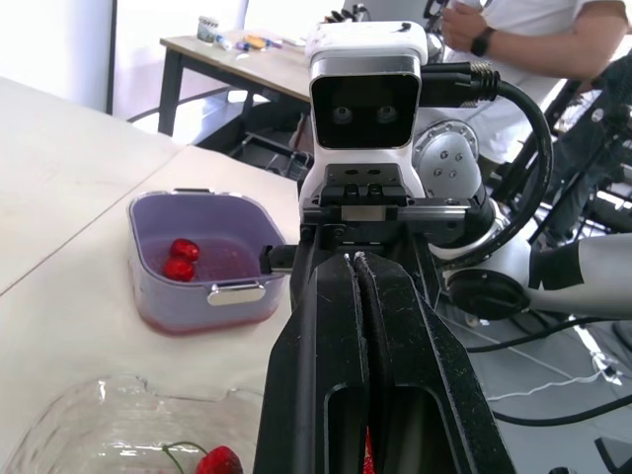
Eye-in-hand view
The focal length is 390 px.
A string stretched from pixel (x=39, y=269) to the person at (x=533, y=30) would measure 43 in.
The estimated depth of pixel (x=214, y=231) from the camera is 18 in.
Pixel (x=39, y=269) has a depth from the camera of 15 in.
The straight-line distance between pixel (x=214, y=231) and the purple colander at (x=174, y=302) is 6 in.
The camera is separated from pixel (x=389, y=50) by 5 in.
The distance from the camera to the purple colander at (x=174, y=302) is 13 in.
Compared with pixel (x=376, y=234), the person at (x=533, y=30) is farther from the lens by 30 in.
